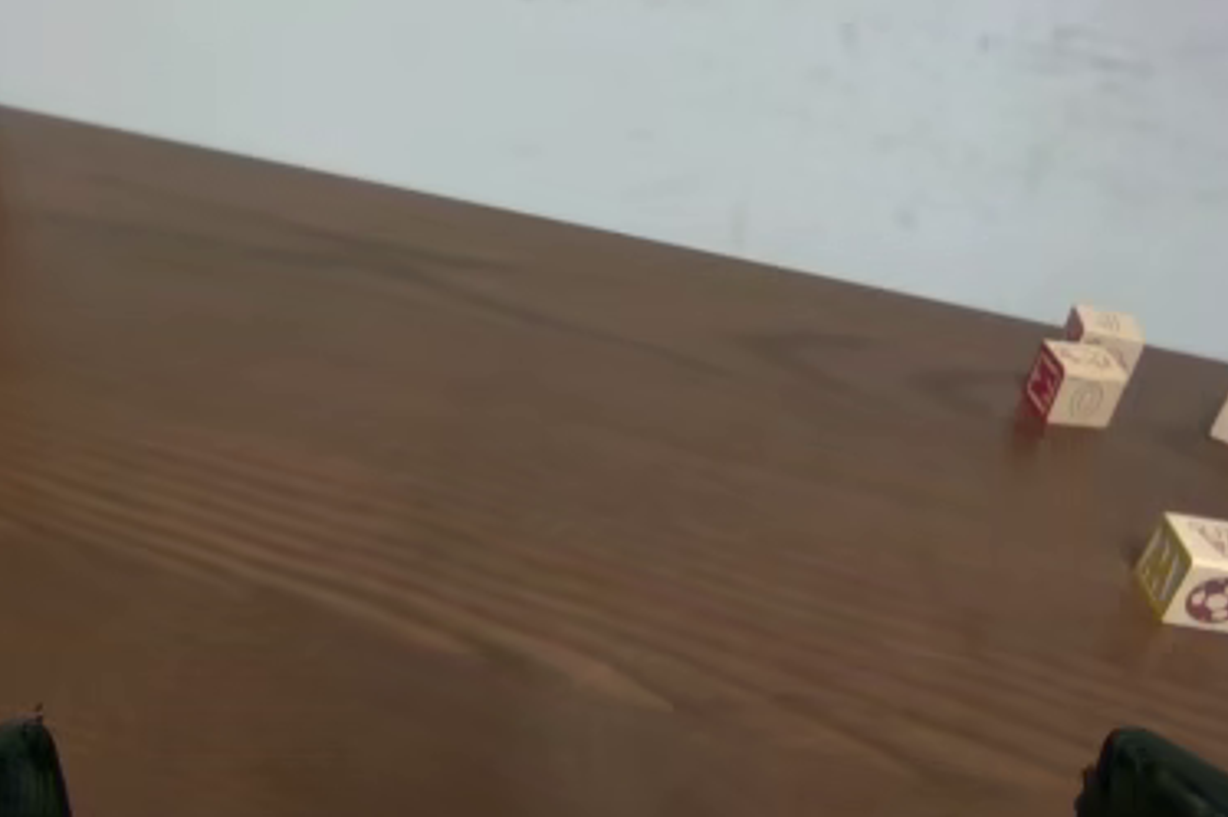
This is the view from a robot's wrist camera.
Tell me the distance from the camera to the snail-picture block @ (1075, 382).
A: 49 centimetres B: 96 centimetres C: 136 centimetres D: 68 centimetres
A: 49 centimetres
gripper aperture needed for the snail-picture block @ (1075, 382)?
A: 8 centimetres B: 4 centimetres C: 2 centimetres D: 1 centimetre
B: 4 centimetres
